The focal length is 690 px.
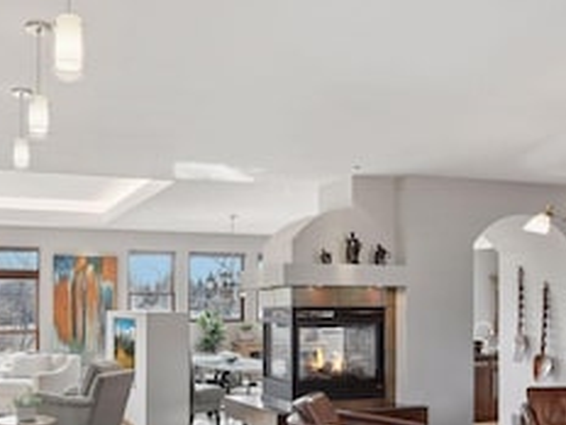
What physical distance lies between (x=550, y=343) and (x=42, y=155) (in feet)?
19.0

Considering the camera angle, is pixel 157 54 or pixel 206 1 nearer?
pixel 206 1

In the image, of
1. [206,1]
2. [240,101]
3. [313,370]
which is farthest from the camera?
[313,370]

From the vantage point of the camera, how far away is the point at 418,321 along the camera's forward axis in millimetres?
7149

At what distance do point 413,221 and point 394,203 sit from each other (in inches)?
10.3

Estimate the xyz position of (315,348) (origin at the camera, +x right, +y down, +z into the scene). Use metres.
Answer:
(0.30, 1.36, 6.87)

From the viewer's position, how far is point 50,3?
3206 mm

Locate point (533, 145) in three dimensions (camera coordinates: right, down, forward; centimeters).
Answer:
(197, -49, 628)

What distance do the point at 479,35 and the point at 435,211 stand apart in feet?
12.2

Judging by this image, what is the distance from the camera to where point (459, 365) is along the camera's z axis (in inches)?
285

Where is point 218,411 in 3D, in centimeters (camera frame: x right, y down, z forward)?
(-86, 262, 878)

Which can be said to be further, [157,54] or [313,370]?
[313,370]

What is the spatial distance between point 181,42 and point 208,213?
660 cm

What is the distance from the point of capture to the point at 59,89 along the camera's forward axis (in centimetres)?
446

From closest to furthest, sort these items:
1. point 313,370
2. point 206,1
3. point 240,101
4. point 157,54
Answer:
point 206,1
point 157,54
point 240,101
point 313,370

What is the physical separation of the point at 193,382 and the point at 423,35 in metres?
6.53

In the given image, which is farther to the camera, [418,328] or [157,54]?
[418,328]

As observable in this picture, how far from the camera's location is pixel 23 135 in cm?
520

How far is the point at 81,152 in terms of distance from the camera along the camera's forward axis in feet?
19.5

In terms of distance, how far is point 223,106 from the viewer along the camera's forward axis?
4.87 meters

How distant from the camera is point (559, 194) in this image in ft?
26.5

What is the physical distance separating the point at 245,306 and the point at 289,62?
919cm

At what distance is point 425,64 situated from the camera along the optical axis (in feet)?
13.9
